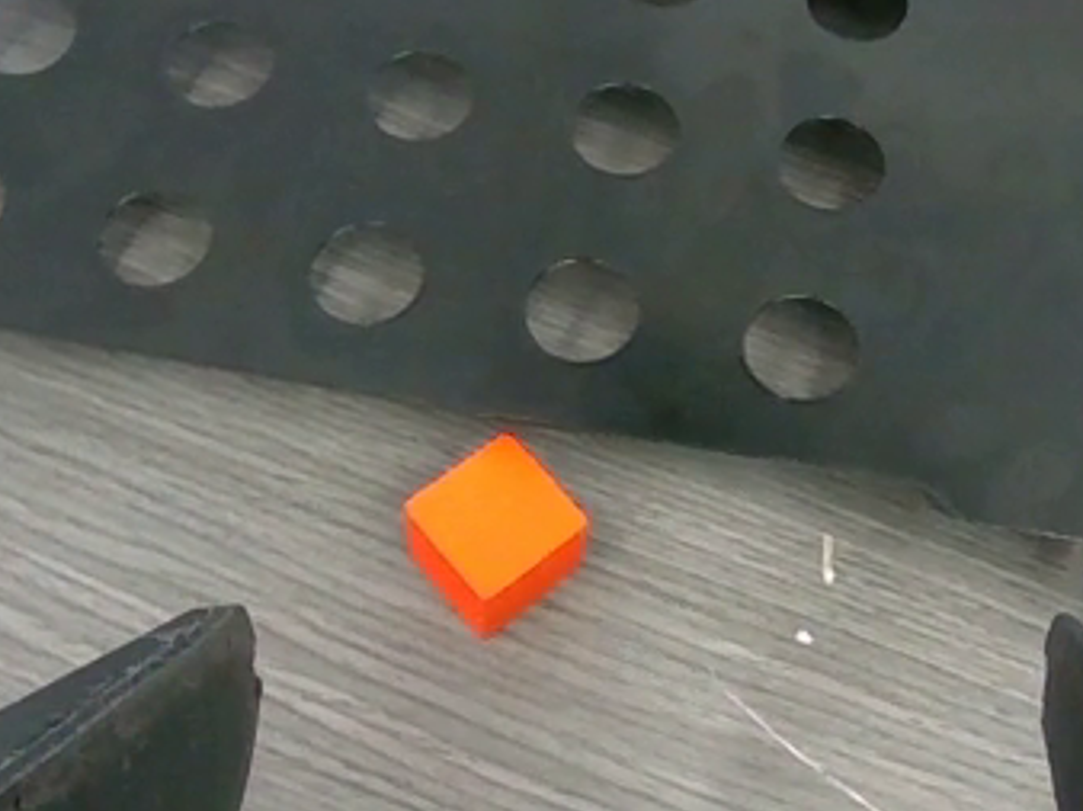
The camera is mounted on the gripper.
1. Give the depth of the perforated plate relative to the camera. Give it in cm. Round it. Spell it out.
twenty-nine centimetres
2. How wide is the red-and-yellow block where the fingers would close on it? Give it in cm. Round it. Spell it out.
three centimetres
